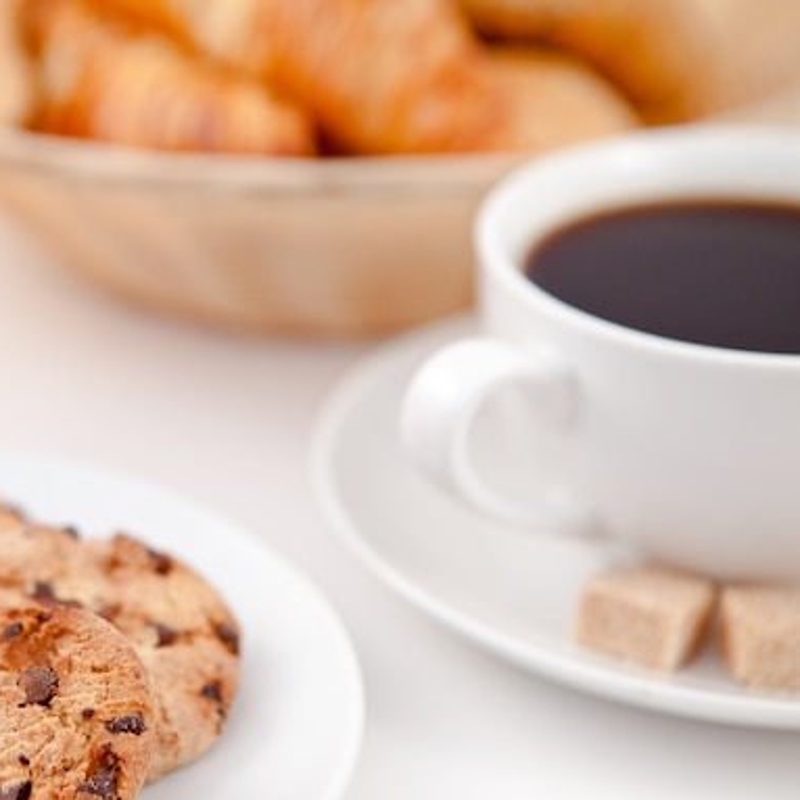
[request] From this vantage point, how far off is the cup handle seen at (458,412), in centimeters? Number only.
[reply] 48.1
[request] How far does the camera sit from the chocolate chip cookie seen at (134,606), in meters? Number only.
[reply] 0.458
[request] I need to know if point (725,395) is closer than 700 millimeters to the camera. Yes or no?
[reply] Yes.
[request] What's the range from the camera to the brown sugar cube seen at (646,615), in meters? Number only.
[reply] 0.468
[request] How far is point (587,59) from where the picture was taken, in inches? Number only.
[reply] 23.8
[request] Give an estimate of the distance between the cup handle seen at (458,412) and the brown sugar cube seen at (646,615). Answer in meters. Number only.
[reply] 0.050
